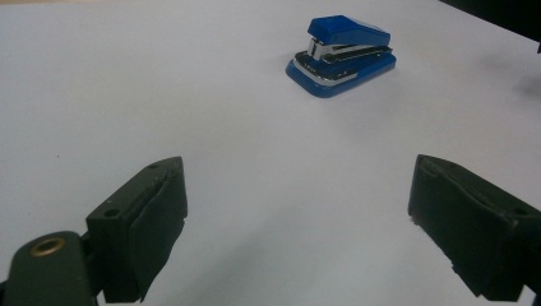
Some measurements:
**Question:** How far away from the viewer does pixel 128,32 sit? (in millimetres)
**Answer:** 282 mm.

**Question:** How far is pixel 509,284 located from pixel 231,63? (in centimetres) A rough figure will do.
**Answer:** 26 cm.

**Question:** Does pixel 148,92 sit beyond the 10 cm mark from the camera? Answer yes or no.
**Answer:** Yes.

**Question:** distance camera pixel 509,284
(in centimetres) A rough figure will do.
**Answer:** 6 cm.

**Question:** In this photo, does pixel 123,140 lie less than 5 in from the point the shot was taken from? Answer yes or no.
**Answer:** No.

